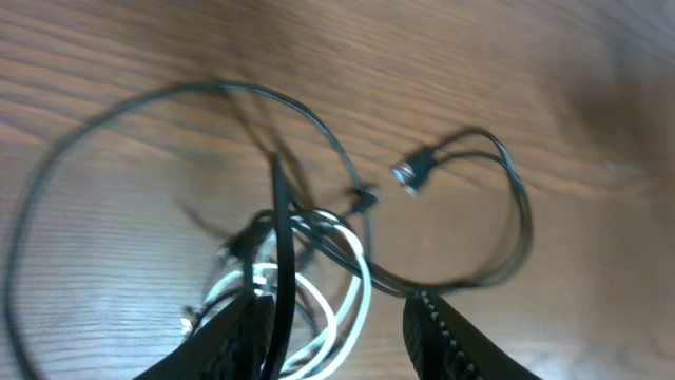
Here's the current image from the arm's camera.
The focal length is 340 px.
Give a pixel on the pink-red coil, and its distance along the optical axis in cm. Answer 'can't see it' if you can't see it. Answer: can't see it
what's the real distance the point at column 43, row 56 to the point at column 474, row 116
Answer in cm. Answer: 33.6
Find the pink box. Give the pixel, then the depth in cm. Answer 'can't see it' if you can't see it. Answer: can't see it
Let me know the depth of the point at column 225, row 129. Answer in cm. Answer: 24.6
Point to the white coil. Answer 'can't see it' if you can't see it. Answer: column 353, row 280
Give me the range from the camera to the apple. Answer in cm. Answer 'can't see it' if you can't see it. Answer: can't see it
